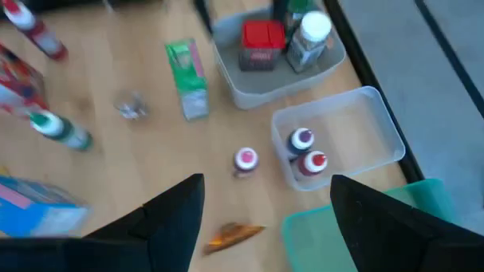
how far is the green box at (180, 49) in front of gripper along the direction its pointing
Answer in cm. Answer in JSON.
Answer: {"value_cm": 26.3}
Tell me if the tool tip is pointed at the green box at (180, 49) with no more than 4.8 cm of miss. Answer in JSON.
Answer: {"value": false}
